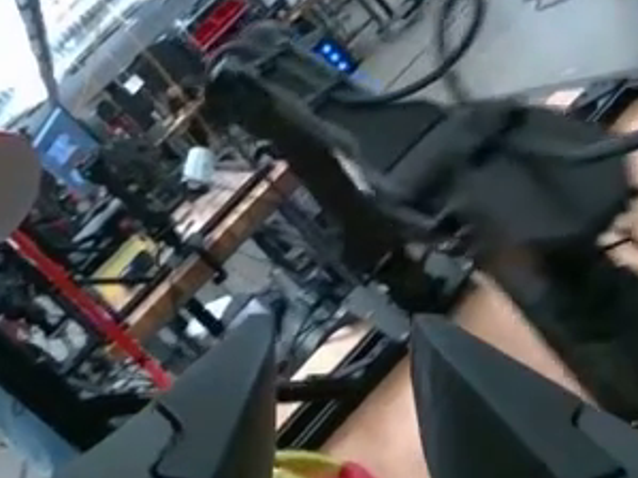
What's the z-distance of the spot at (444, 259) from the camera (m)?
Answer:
Looks like 0.843 metres.
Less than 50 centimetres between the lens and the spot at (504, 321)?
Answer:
No
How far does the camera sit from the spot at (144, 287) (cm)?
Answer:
The depth is 214.6 centimetres.
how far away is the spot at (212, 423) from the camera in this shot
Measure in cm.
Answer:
I'd estimate 7.0 centimetres.
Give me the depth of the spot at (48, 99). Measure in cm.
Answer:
About 485.6 centimetres from the camera.
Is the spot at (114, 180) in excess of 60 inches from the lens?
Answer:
Yes
